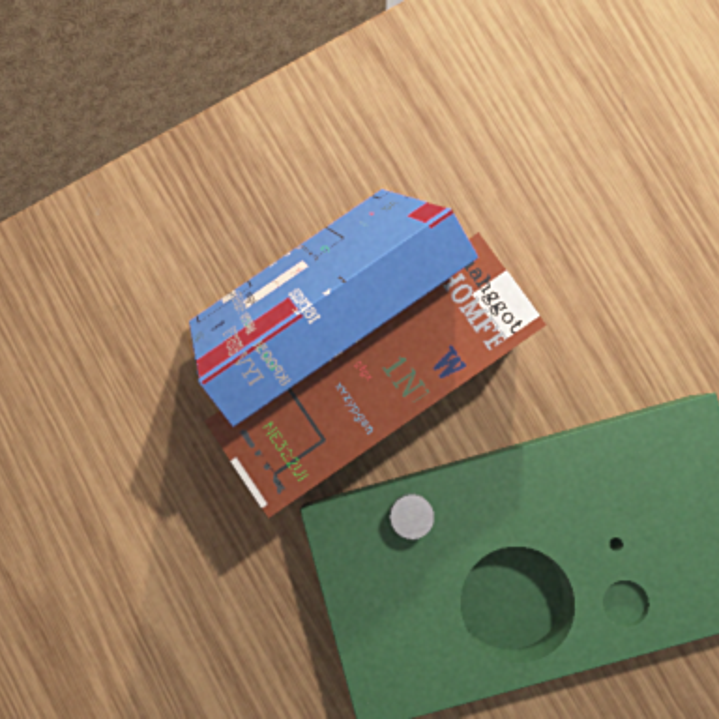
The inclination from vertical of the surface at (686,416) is 90 deg.
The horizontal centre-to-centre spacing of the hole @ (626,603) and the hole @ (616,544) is 2 cm.
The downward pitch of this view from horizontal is 85 deg.
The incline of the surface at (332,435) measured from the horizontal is 0 deg.
